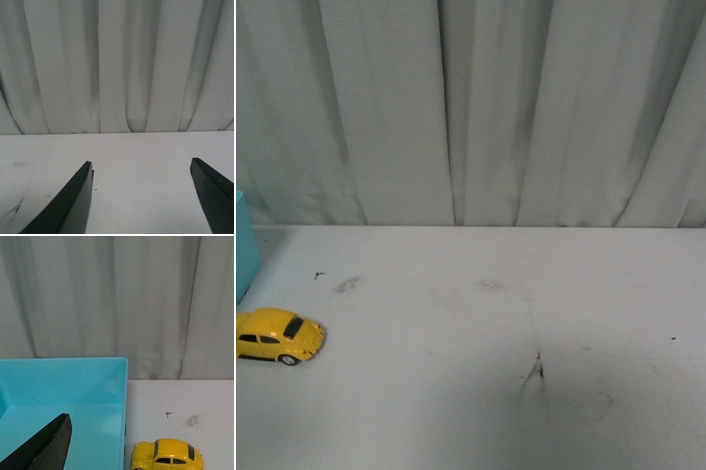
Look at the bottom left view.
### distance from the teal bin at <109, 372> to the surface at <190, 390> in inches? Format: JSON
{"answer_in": 7.3}

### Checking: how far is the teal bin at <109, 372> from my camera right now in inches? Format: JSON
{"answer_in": 18.1}

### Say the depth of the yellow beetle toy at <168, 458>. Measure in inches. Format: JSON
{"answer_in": 13.4}

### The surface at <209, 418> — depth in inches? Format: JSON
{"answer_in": 17.9}

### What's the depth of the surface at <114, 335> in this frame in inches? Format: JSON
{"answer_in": 19.8}

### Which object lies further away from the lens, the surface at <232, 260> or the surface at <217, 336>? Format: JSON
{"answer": "surface at <217, 336>"}

